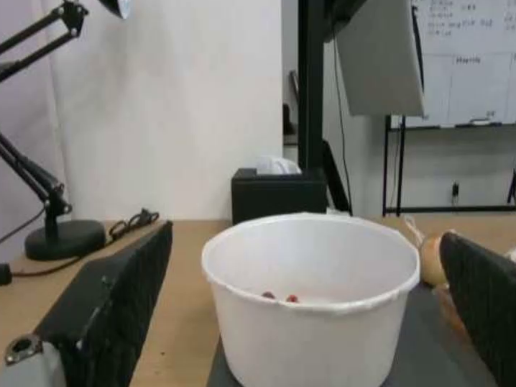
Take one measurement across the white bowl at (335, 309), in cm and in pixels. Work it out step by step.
True size ≈ 17.2 cm
Endpoints: (218, 319), (405, 304)
Apparent size = √((405 − 218)² + (319 − 304)²) = 188 px
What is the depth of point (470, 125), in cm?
274.6
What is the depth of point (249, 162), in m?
0.817
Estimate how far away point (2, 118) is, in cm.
78.0
